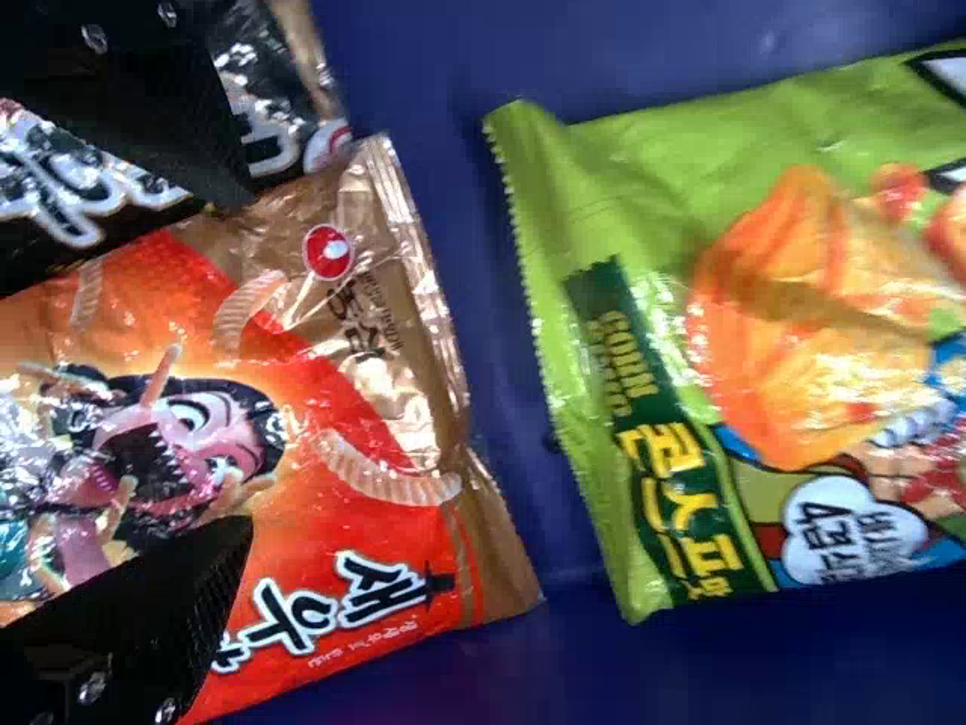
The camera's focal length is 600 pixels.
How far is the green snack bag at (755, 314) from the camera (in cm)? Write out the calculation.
True size ≈ 14.3 cm
Opposite edges: (725, 95), (793, 587)
Size in pixels = √((793 - 725)² + (587 - 95)²) = 497 px
Depth = focal length · true size / size in pixels = 600 · 14.3 / 497 = 17.3 cm
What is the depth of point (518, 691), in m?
0.190
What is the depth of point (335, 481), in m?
0.174
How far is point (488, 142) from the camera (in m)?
0.188
